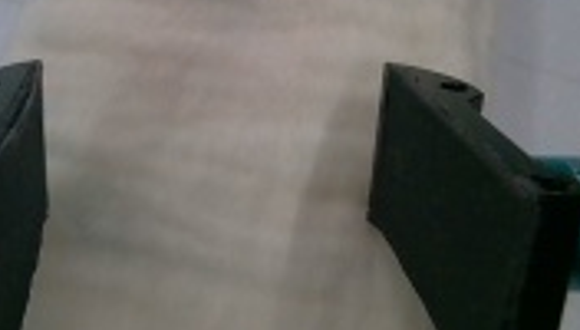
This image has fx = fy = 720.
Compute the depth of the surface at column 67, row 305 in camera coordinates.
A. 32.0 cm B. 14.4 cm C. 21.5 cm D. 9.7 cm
D
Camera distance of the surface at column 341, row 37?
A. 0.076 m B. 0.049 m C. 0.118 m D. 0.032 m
C
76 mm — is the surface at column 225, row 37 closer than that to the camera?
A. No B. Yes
A
